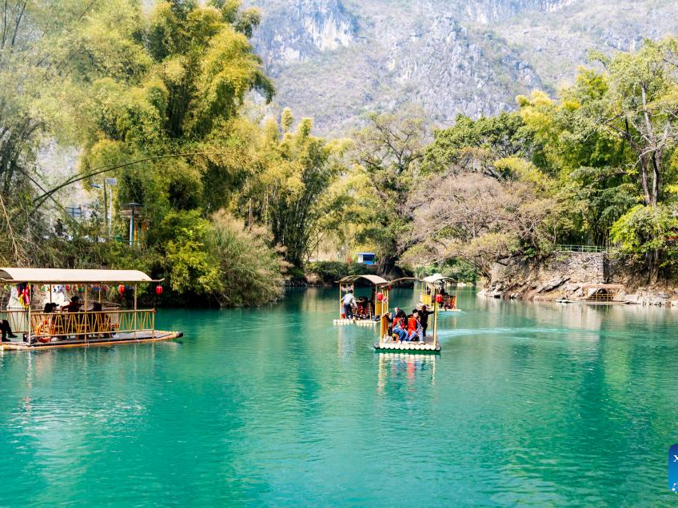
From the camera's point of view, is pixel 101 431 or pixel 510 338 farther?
pixel 510 338

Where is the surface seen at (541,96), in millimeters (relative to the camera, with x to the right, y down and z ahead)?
(16772, -13072, 57633)

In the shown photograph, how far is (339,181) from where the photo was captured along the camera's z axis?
217 feet

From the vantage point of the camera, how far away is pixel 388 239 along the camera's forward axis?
217 feet

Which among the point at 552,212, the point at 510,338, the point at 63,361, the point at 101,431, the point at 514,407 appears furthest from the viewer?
the point at 552,212

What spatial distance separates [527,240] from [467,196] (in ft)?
19.1

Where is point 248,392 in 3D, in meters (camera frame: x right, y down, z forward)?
(-2.20, 3.36, 16.74)

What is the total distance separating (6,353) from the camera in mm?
21001

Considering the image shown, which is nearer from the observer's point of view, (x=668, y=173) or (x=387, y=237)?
(x=668, y=173)

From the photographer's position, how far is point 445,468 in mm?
11319

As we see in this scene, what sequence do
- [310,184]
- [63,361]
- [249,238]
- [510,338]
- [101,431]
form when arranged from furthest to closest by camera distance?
[310,184] → [249,238] → [510,338] → [63,361] → [101,431]

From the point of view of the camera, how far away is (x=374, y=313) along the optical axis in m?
34.0

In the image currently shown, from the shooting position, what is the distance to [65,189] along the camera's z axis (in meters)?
35.6

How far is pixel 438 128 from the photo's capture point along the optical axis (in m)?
65.5

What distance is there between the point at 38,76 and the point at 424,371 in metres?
23.1

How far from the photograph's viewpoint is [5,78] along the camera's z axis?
31.0 metres

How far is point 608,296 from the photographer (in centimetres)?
5211

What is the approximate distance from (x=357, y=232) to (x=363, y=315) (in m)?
33.5

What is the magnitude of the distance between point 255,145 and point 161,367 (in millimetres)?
25830

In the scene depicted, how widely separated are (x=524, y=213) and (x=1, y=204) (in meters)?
36.8

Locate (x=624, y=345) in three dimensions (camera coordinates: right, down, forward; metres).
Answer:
(10.91, 3.50, 26.71)

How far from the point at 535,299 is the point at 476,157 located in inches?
539
